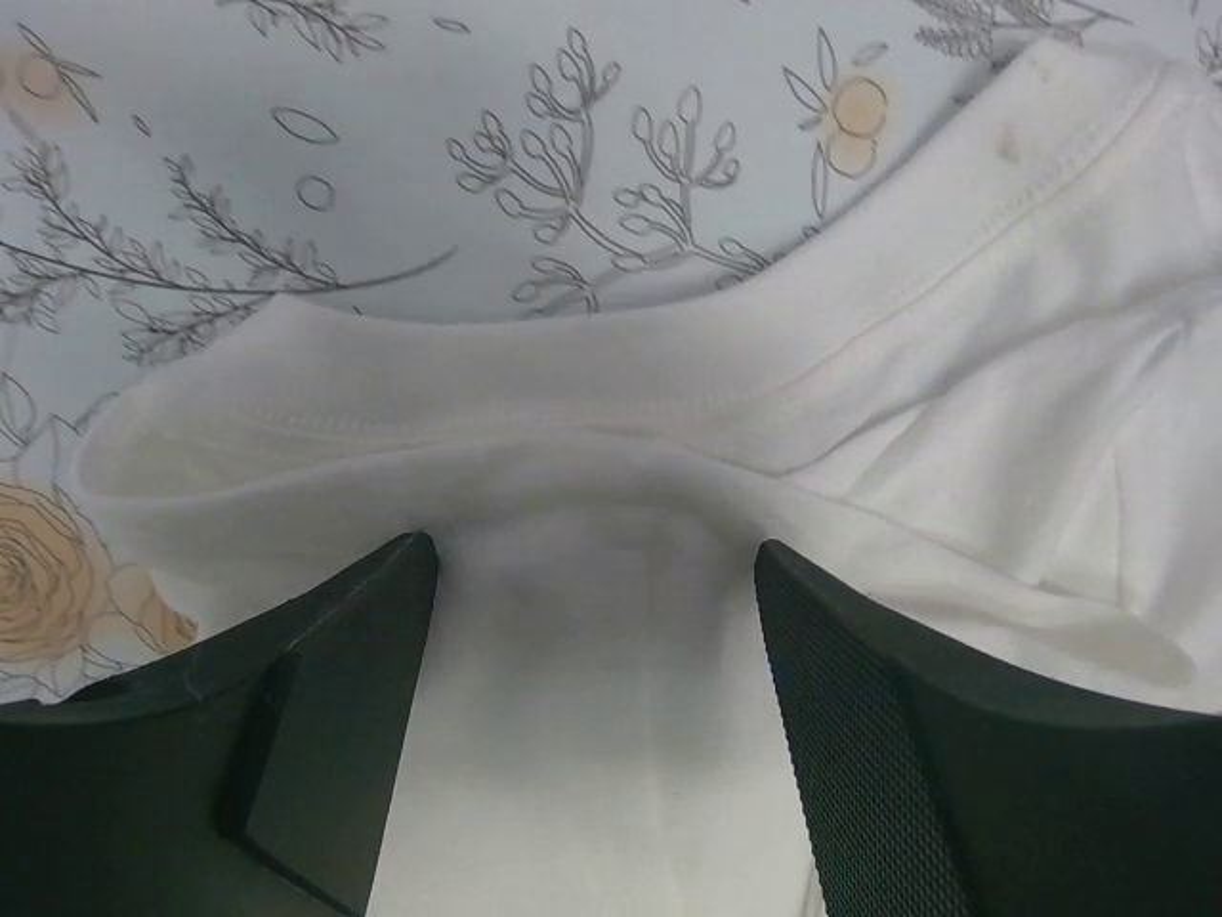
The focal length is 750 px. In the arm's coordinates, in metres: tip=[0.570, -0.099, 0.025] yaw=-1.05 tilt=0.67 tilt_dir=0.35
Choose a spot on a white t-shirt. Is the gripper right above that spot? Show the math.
White t-shirt: pixel (961, 400)
Going straight down, the gripper lands at: (586, 549)
Error right in the image ≈ 0.079 m
Error up in the image ≈ 0.030 m
Image right, in the arm's axes = (cos(yaw), sin(yaw)) = (cos(-1.05), sin(-1.05)) = (0.498, -0.867)
Image up, in the arm's axes = (-sin(yaw), cos(yaw)) = (0.867, 0.498)
Move = error right × image right + error up × image up = 0.079 × (0.498, -0.867) + 0.030 × (0.867, 0.498) = (0.065, -0.054) m
Target = tip + move = (0.570, -0.099) + (0.065, -0.054) = (0.635, -0.153) m
Length of the move = √(0.065² + (-0.054)²) = 0.085 m
Lined up (within 0.02 m)? 0.085 ≥ 0.02, so no
